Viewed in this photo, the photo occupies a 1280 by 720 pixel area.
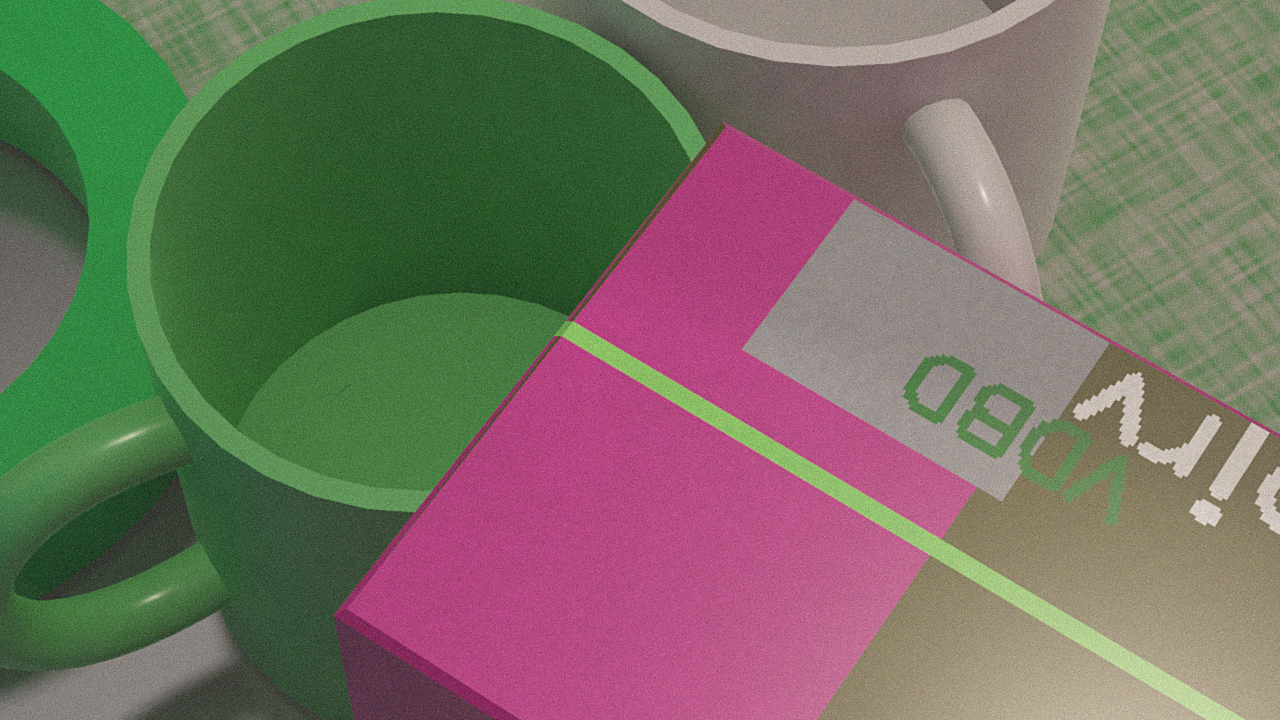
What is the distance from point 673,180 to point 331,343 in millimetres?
83

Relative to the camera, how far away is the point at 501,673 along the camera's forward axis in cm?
22.4

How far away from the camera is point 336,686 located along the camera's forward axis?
415mm

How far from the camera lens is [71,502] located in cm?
37.2

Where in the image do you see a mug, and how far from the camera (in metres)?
[340,311], 0.455 metres

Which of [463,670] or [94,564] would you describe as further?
[94,564]

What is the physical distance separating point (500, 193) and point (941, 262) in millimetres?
198

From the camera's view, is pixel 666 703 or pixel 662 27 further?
pixel 662 27

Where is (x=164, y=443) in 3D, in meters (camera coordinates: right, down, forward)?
(-0.061, 0.011, 0.375)

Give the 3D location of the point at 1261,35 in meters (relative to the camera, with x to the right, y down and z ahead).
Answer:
(0.105, -0.055, 0.491)

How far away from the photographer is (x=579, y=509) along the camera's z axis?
230mm

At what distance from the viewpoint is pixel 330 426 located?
1.472ft

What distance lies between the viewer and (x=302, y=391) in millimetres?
452

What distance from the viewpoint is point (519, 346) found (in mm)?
456

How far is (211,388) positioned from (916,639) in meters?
0.221

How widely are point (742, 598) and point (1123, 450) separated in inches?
1.32

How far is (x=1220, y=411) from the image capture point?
9.26 inches

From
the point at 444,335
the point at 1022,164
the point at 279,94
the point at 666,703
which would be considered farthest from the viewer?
the point at 444,335
